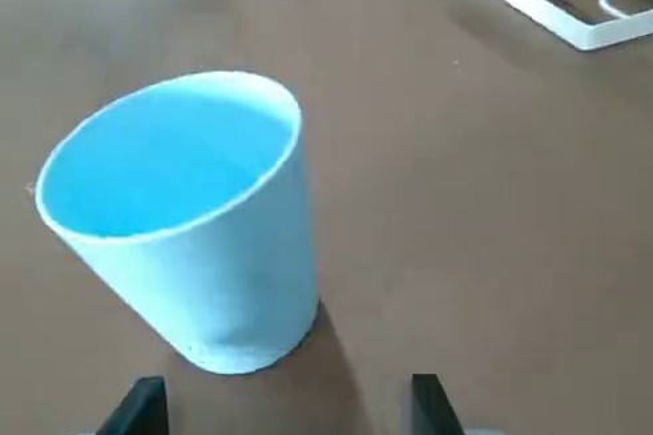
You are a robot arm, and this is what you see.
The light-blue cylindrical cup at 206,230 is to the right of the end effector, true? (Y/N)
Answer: N.
